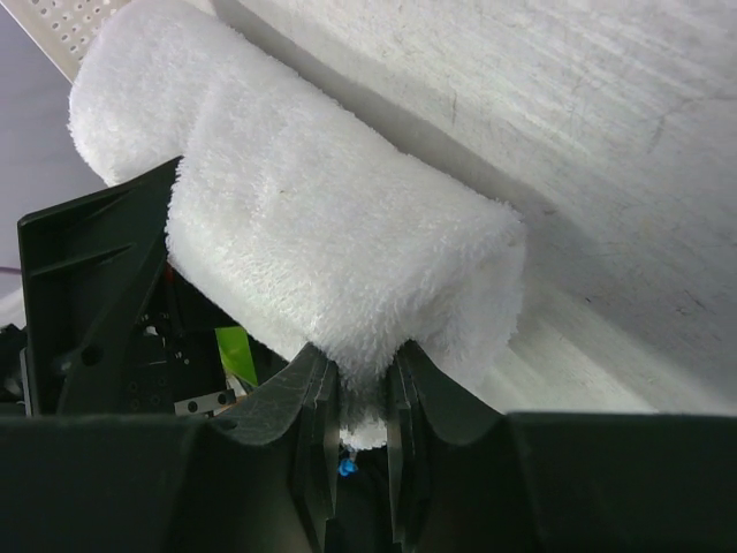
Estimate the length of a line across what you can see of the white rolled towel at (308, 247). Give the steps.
True size ≈ 19.4 cm
Edges: (71, 94), (492, 365)
Size in the image = √((492 - 71)² + (365 - 94)²) = 501 px
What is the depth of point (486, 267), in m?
0.125
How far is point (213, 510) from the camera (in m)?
0.032
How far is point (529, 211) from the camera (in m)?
0.119
